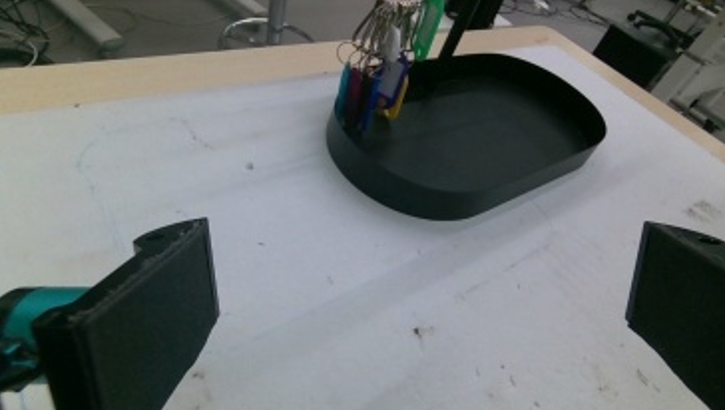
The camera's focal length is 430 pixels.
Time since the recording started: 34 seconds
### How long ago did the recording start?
34 seconds ago.

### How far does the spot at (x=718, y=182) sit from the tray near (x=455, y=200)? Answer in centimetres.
around 36.6 cm

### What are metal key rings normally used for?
They are normally used to hold keys or tags together.

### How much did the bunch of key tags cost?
Can't tell from the photo.

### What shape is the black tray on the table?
It is a rounded oval with a low wall around its edge.

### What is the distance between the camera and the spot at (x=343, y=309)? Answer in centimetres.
around 23.8 cm

